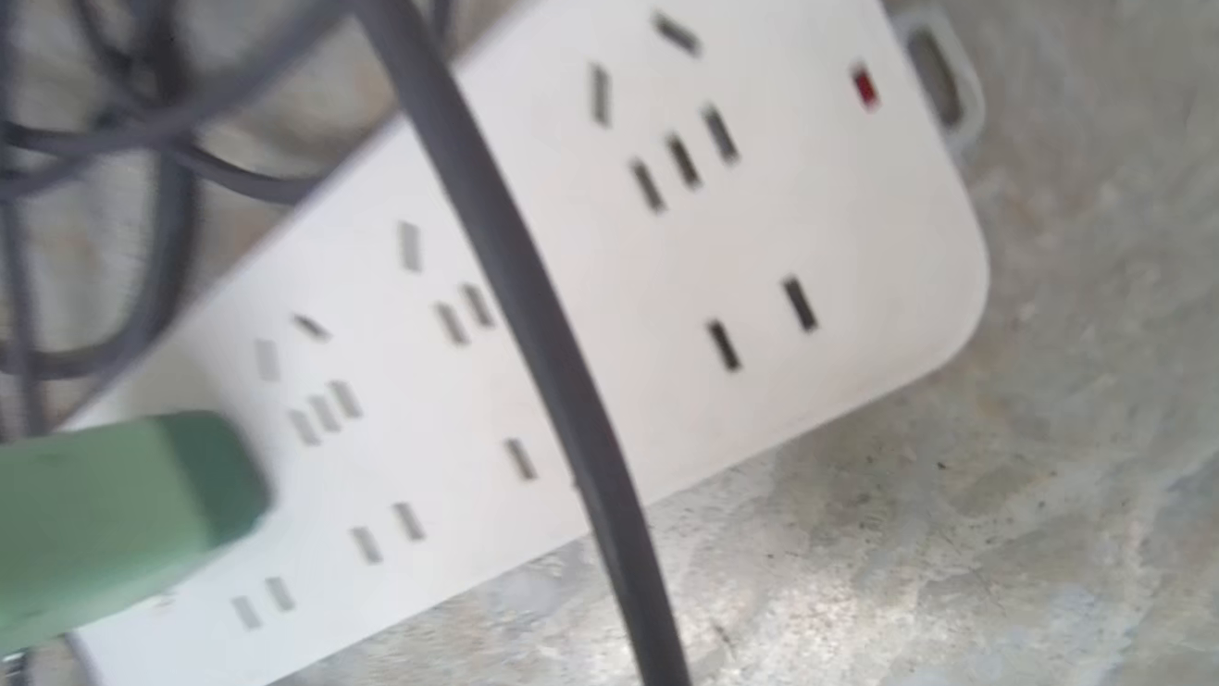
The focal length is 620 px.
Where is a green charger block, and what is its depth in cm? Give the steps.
Pixel: (2, 544)
Opposite edges: (1, 446), (66, 631)
Span in pixels = √((66 − 1)² + (631 − 446)²) = 196 px
Physical span ≈ 3.2 cm
Distance = focal length × physical span ÷ span in pixels = 620 × 3.2 ÷ 196 = 10.1 cm
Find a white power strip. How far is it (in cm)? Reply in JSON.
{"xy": [712, 128], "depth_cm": 8.8}
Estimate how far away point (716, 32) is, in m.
0.085
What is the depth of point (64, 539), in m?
0.103
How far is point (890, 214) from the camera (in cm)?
8.4
